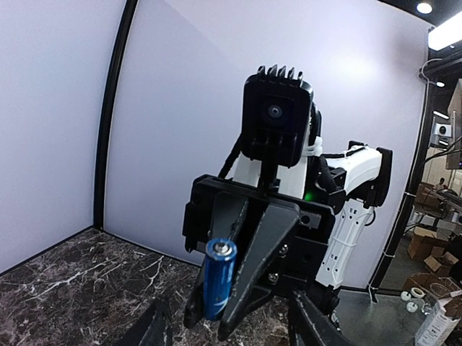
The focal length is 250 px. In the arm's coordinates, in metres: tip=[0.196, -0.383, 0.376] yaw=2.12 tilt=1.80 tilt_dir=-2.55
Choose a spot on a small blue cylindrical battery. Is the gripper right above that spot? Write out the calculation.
Small blue cylindrical battery: pixel (220, 249)
Spot straight below the gripper: (230, 305)
Offset right in the picture: about -0.009 m
Offset up in the picture: about -0.009 m (measured parallel to the ground, though from here the point appears above the landing spot)
Picture right, in the arm's axes = (cos(yaw), sin(yaw)) = (cos(2.12), sin(2.12)) = (-0.522, 0.853)
Picture up, in the arm's axes = (-sin(yaw), cos(yaw)) = (-0.853, -0.522)
Move = offset right * picture right + offset up * picture up = -0.009 * (-0.522, 0.853) + (-0.009) * (-0.853, -0.522) = (0.012, -0.003) m
New position = tip + move = (0.196, -0.383) + (0.012, -0.003) = (0.208, -0.386) m
Length of the move = sqrt(0.012^2 + (-0.003)^2) = 0.012 m
Lined up (within 0.02 m)? 0.012 < 0.02, so yes
